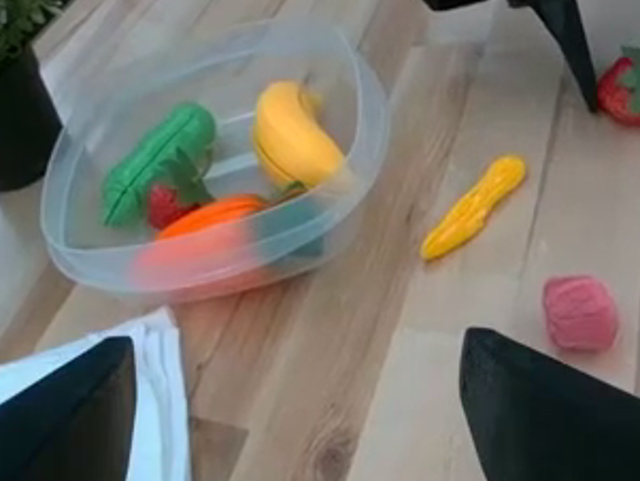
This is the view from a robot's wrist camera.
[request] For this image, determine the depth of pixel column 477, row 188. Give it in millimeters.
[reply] Its depth is about 330 millimeters.
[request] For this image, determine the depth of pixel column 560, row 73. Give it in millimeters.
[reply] Its depth is about 385 millimeters.
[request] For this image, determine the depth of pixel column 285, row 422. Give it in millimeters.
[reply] Its depth is about 282 millimeters.
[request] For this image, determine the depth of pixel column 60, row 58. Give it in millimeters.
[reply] Its depth is about 567 millimeters.
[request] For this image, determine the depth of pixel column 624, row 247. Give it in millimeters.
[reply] Its depth is about 301 millimeters.
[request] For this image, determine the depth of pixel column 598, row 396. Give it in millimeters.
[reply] Its depth is about 85 millimeters.
